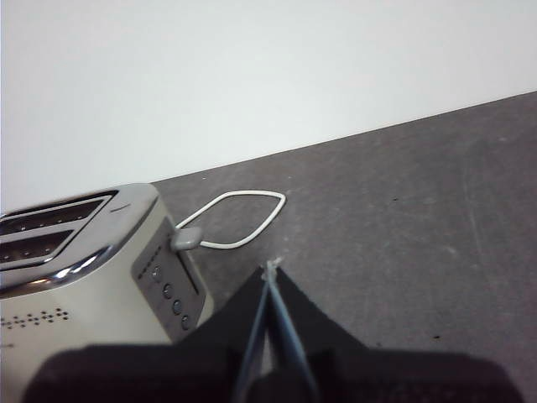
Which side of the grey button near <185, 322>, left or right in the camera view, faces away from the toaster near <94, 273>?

right

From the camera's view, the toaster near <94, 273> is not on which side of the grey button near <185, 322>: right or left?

right

